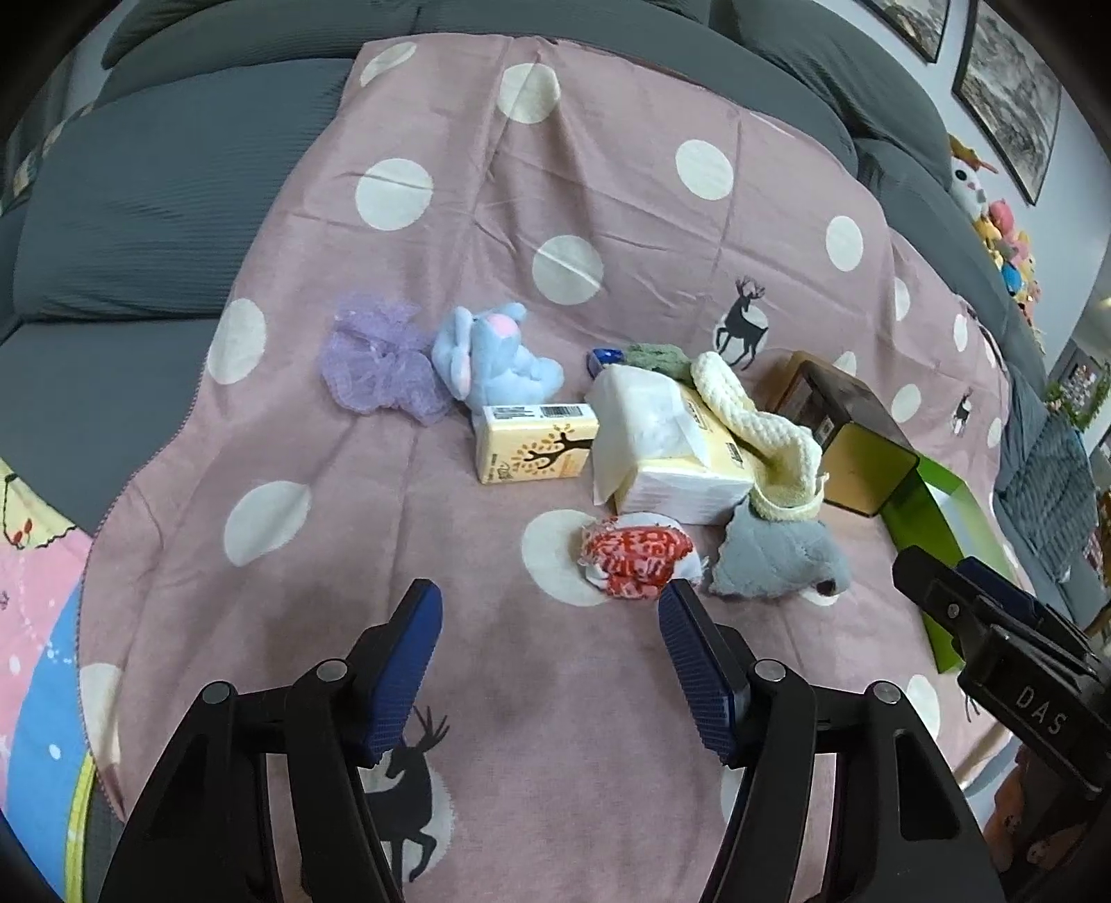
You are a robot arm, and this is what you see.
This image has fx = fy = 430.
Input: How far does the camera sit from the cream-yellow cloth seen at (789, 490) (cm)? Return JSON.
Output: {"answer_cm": 26.8}
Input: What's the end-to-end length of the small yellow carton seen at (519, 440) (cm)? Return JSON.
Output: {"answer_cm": 7.7}
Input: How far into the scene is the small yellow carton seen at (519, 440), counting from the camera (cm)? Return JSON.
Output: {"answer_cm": 26.6}
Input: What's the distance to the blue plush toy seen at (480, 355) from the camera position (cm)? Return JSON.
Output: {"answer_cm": 28.0}
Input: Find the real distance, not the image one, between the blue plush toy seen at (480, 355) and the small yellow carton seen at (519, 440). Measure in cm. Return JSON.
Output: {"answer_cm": 6.7}
